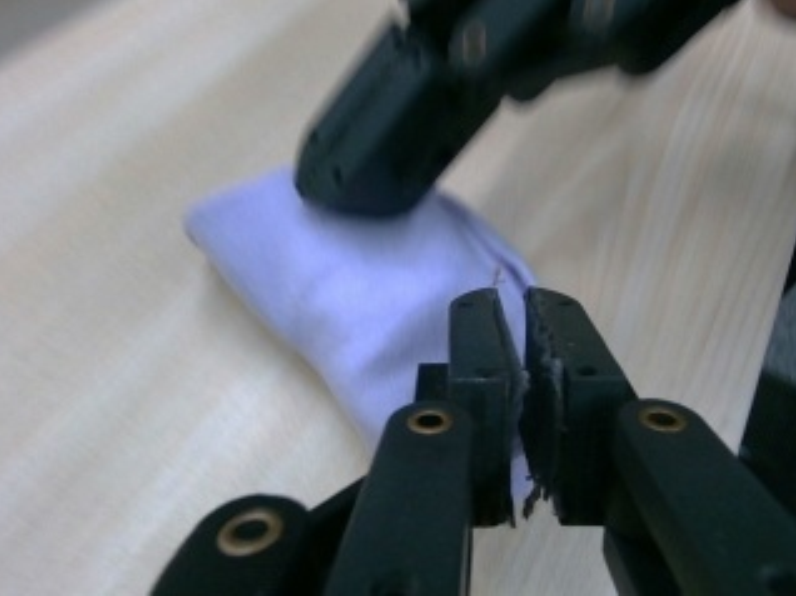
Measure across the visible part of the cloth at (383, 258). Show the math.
Real size ≈ 4.6 cm
Endpoints: (286, 342), (454, 199)
Size in the image = √((454 - 286)² + (342 - 199)²) = 221 px
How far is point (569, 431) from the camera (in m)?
0.07
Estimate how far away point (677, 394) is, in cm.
14.8
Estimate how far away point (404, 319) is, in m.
0.10
